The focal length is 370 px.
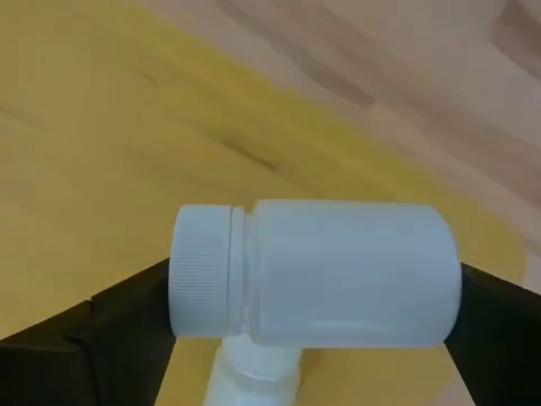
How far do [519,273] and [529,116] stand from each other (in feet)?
0.250

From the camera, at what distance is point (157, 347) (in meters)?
0.085

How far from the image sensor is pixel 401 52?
0.525 ft

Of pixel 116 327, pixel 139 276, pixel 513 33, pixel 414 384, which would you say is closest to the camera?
pixel 116 327

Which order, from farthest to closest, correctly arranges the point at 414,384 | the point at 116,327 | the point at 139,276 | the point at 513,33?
the point at 414,384 > the point at 513,33 > the point at 139,276 > the point at 116,327

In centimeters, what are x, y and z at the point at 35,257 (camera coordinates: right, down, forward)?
(-11.7, 2.7, 18.1)

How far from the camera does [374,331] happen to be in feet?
0.288

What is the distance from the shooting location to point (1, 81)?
16.5 centimetres

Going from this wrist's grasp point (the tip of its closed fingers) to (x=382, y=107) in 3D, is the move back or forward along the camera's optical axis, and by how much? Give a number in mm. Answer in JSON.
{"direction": "forward", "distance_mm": 56}

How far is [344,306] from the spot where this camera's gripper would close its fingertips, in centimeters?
2.5

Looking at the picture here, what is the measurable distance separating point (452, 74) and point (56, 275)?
21.1 cm

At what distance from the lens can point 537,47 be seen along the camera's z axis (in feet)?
0.520

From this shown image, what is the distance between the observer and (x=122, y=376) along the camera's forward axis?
70 millimetres

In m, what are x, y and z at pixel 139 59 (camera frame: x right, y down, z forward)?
(-0.058, -0.064, 0.162)

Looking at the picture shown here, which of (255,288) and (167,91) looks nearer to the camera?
(255,288)

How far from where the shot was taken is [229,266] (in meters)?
0.086

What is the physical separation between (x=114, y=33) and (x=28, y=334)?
0.141m

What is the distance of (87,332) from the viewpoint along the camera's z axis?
61 millimetres

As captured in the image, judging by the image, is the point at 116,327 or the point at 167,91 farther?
the point at 167,91

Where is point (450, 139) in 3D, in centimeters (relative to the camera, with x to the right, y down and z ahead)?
(8.3, -2.9, 16.7)

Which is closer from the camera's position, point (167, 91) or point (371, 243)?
point (371, 243)

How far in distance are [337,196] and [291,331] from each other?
0.316 ft

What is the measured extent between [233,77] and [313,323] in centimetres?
11.7

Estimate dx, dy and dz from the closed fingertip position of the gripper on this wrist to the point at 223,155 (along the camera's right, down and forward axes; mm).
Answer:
(-33, -41, 61)

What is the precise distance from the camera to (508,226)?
175 millimetres

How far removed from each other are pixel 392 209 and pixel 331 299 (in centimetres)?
3.0

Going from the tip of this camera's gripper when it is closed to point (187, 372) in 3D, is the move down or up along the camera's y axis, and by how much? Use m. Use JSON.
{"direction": "down", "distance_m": 0.071}
